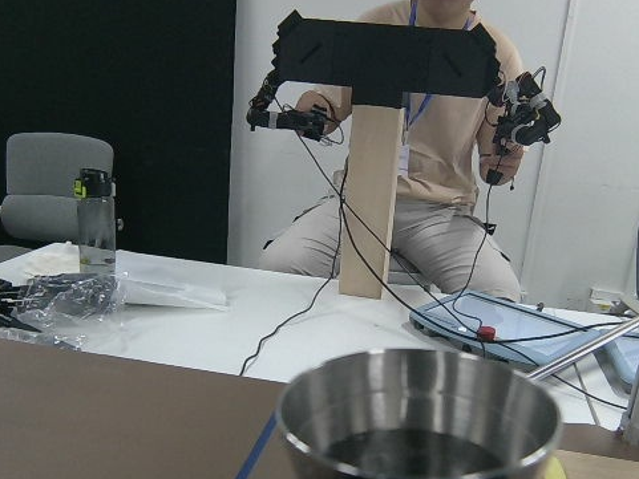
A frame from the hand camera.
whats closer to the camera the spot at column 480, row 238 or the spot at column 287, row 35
the spot at column 287, row 35
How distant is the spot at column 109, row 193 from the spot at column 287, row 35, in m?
about 0.46 m
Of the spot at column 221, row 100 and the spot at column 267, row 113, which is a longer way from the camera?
the spot at column 221, row 100
